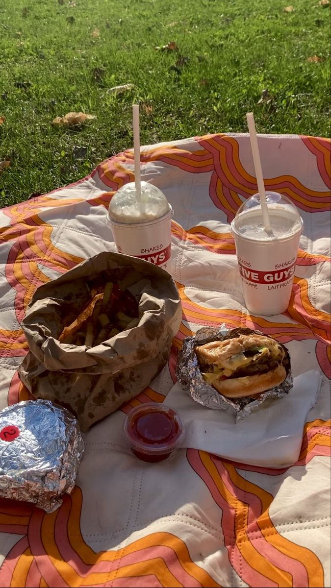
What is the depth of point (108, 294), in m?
0.652
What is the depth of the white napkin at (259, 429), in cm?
57.8
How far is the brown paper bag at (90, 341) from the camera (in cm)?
60.6
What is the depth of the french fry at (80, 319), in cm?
65.0
